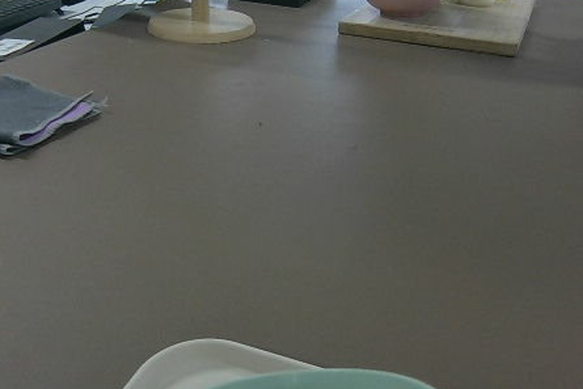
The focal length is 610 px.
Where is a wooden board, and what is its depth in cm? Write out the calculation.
Pixel: (490, 30)
Edge pixels: (338, 25), (526, 25)
Span in the image = 526 - 338 = 188 px
Actual span ≈ 26.1 cm
Distance from the camera = focal length · actual span / span in the image = 610 · 26.1 / 188 = 84.7 cm
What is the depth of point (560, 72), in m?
0.723
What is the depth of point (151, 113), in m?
0.586
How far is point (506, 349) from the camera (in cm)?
32.1
